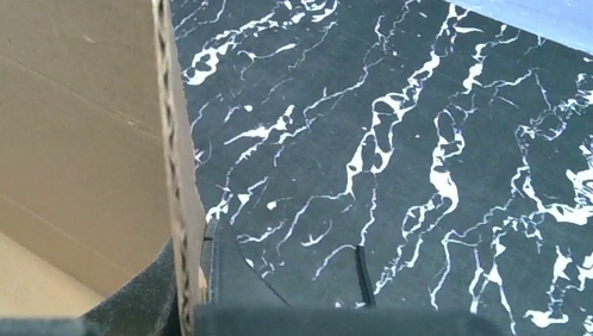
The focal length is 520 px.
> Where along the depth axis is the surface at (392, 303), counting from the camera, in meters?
0.333 m
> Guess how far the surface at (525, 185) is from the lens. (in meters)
0.380 m
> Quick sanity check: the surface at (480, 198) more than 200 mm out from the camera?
yes
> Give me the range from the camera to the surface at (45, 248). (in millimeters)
318 mm
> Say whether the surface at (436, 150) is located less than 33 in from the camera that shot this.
yes
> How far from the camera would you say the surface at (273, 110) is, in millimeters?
416 mm
